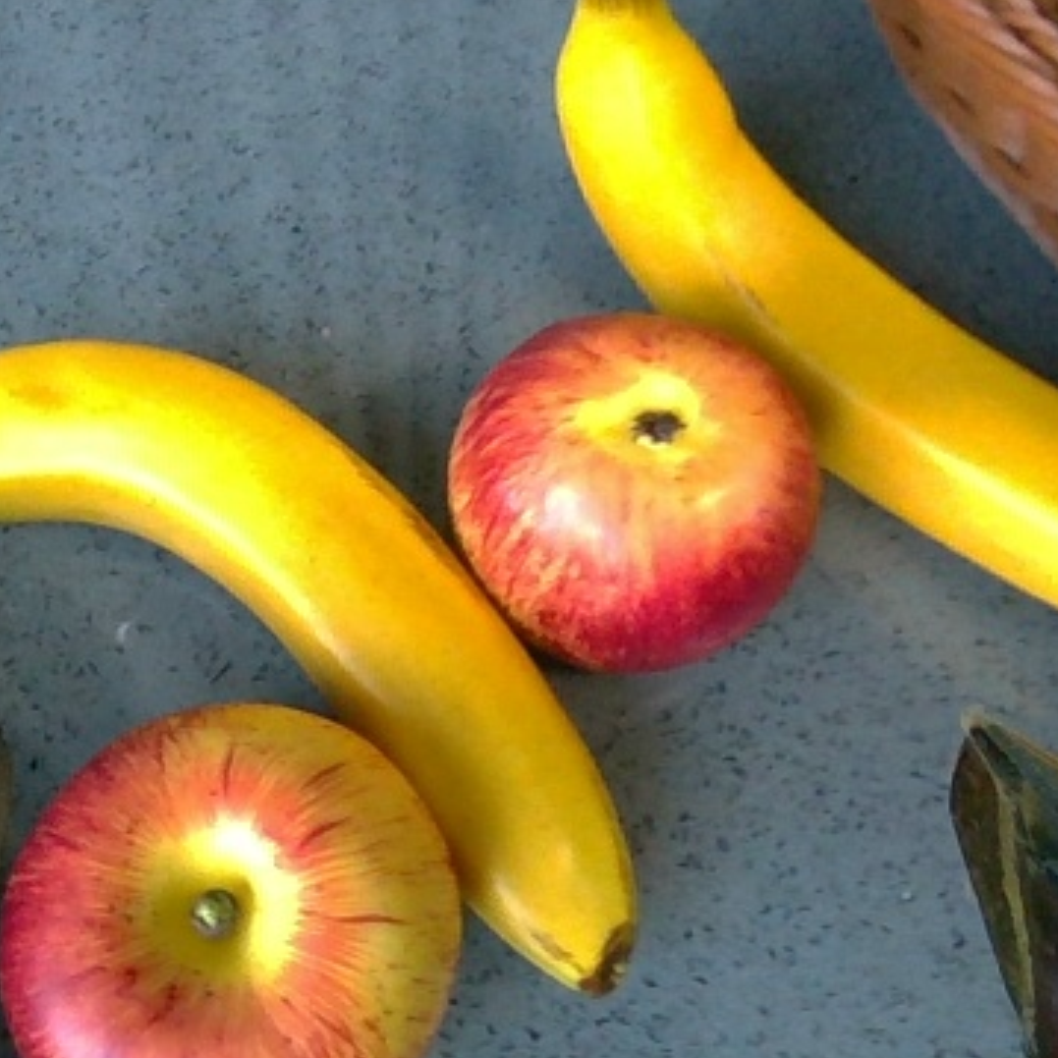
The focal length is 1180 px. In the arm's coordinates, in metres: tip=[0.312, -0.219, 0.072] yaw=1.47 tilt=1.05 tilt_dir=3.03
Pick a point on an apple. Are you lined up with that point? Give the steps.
Apple: at (228, 935)
Spot straight below the gripper: (401, 932)
Offset right in the picture ~ -0.025 m
Offset up in the picture ~ -0.001 m
Picture right, in the arm's axes = (cos(yaw), sin(yaw)) = (cos(1.47), sin(1.47)) = (0.101, 0.995)
Picture up, in the arm's axes = (-sin(yaw), cos(yaw)) = (-0.995, 0.101)
Move = offset right * picture right + offset up * picture up = -0.025 * (0.101, 0.995) + (-0.001) * (-0.995, 0.101) = (-0.002, -0.025) m
New position = tip + move = (0.312, -0.219) + (-0.002, -0.025) = (0.310, -0.244) m
Distance to move = sqrt((-0.002)**2 + (-0.025)**2) = 0.025 m
Lined up (within 0.02 m)? 0.025 >= 0.02, so no
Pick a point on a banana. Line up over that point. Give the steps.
Banana: at (968, 446)
Spot straight below the gripper: (401, 932)
Offset right in the picture ~ 0.117 m
Offset up in the picture ~ 0.098 m
Picture right, in the arm's axes = (cos(yaw), sin(yaw)) = (cos(1.47), sin(1.47)) = (0.101, 0.995)
Picture up, in the arm's axes = (-sin(yaw), cos(yaw)) = (-0.995, 0.101)
Move = offset right * picture right + offset up * picture up = 0.117 * (0.101, 0.995) + 0.098 * (-0.995, 0.101) = (-0.086, 0.126) m
New position = tip + move = (0.312, -0.219) + (-0.086, 0.126) = (0.226, -0.093) m
Distance to move = sqrt((-0.086)**2 + 0.126**2) = 0.153 m
Lined up already (within 0.02 m)? 0.153 >= 0.02, so no
